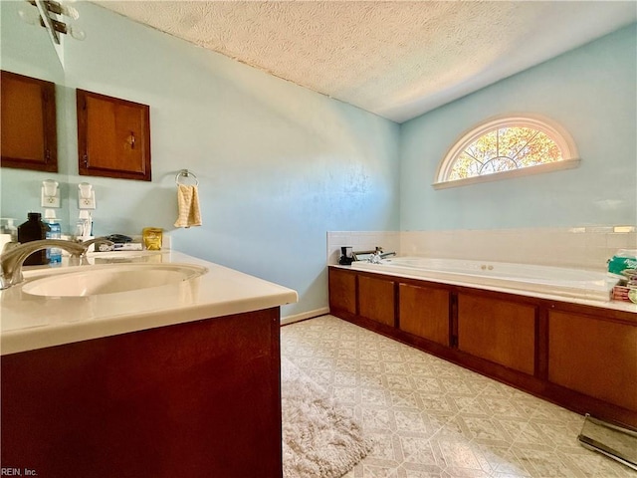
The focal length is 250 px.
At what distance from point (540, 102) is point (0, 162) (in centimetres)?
386

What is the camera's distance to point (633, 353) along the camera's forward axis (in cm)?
126

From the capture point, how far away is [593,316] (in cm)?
138

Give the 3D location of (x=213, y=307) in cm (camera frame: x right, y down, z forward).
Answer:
(-21, 14, 50)

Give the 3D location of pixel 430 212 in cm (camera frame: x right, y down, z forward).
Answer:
(152, -36, 343)

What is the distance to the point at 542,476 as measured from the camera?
1041 mm

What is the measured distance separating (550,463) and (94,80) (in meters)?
3.40

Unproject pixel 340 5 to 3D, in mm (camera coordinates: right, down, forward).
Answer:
(161, -1673, 1816)

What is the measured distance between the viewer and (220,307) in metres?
0.51

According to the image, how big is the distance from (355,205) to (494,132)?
174 centimetres

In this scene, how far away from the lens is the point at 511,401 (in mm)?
1503

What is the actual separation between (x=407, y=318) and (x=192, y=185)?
2.21m

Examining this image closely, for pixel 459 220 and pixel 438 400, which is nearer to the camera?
pixel 438 400

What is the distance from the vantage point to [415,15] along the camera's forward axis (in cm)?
189

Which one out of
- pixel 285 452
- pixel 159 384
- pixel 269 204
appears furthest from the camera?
pixel 269 204

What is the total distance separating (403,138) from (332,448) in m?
3.76

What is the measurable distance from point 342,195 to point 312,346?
1786mm

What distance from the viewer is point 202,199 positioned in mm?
2238

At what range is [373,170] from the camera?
3.49 m

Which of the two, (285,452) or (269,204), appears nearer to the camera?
(285,452)

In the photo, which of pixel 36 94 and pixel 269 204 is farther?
pixel 269 204

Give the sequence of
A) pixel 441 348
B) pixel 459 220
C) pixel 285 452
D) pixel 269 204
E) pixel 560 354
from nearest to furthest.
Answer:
pixel 285 452 → pixel 560 354 → pixel 441 348 → pixel 269 204 → pixel 459 220

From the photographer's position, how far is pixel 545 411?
1.42 m
